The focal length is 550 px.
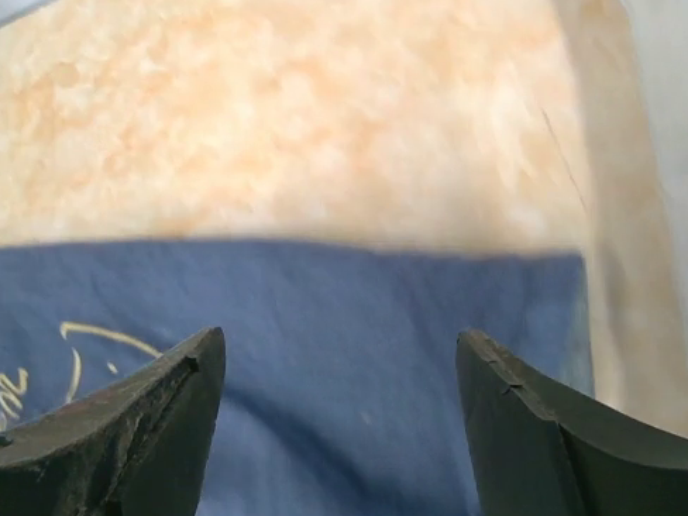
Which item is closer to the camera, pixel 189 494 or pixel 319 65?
pixel 189 494

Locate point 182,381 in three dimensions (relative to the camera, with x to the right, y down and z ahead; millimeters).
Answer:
(-33, 25, 114)

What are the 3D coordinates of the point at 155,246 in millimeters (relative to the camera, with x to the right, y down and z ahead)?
(-121, -8, 357)

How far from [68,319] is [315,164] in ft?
0.644

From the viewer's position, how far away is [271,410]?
0.960 feet

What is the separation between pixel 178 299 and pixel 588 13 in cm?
28.8

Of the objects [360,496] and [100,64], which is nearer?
[360,496]

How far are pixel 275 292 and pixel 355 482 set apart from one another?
109mm

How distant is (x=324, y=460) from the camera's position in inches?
10.63

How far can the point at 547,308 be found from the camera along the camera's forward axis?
24.1 centimetres

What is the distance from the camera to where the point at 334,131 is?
13.90 inches

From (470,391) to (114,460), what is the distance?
0.276 ft

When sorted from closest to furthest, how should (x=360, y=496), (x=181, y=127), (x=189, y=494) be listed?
(x=189, y=494), (x=360, y=496), (x=181, y=127)

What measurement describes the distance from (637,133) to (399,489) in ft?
0.702

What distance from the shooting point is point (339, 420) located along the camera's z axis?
0.900ft

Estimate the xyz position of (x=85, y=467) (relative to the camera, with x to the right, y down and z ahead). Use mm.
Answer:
(-34, 27, 71)

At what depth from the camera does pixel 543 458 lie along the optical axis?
0.084 meters

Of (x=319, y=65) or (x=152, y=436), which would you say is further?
(x=319, y=65)

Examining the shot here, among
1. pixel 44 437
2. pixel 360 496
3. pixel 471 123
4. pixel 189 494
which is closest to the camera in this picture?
pixel 44 437

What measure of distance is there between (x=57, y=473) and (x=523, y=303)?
21.5 cm

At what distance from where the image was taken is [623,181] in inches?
10.92

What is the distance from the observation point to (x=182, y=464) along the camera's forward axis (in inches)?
4.41

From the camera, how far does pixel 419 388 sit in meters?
0.256
